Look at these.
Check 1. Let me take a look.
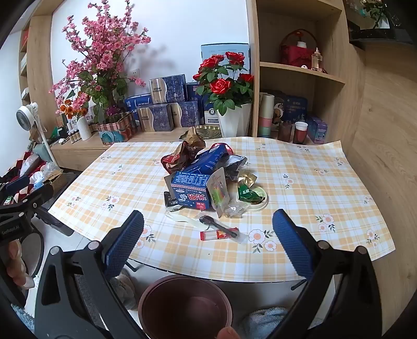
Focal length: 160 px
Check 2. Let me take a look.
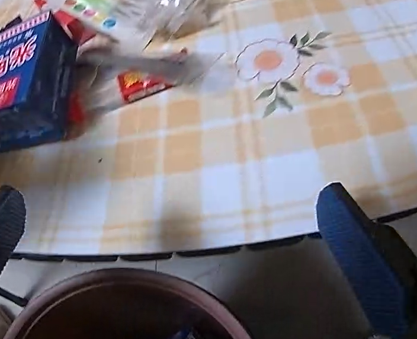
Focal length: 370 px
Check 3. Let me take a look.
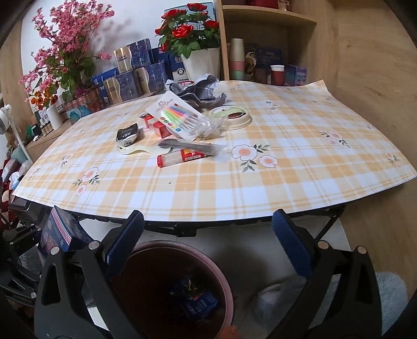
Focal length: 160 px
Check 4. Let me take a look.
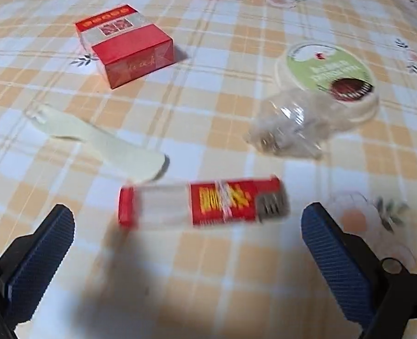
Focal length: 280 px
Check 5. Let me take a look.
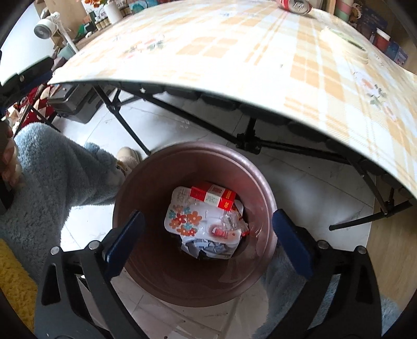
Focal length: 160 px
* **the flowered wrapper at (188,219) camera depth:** 32.9 cm
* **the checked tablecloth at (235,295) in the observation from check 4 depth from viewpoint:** 12.5 cm
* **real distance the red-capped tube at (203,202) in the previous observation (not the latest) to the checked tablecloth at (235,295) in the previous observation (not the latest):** 4.8 cm
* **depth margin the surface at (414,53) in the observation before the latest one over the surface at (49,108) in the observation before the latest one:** 6.3 cm
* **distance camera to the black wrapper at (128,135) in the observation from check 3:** 28.3 cm
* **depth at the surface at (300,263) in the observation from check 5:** 6.3 cm
